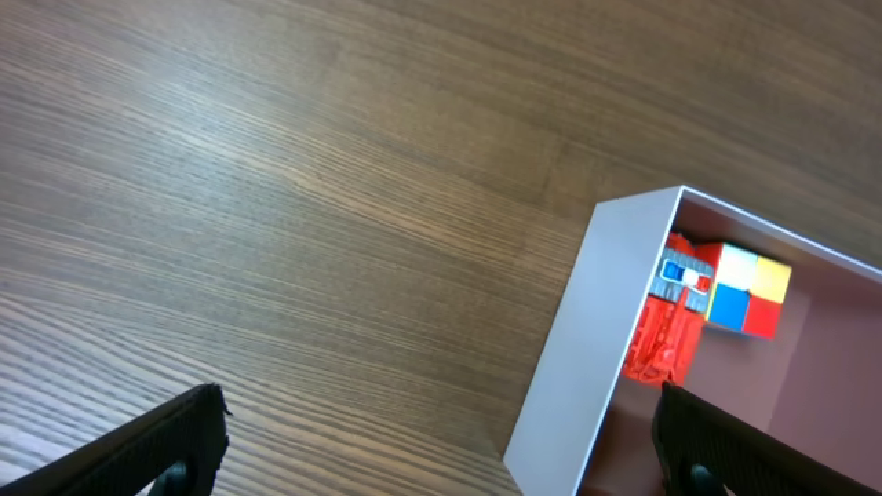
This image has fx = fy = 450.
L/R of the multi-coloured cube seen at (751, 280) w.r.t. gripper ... Right
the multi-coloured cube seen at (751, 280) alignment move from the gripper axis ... 7.4 in to the right and 2.5 in down
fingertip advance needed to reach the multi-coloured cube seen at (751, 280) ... 6.5 in
